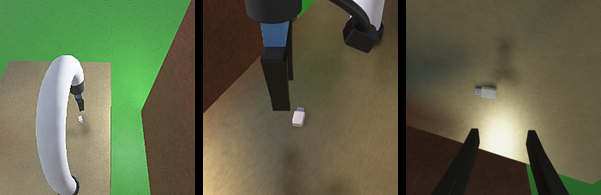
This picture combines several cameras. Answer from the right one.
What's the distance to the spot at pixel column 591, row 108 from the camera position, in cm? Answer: Approx. 20.4 cm
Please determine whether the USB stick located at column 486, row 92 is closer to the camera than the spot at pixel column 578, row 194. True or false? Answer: True
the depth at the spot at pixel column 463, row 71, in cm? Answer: Approx. 17.6 cm
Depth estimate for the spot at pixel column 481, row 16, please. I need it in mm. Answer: Approx. 142 mm
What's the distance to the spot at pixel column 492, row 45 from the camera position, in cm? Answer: Approx. 15.8 cm
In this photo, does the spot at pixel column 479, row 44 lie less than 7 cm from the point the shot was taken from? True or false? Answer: False
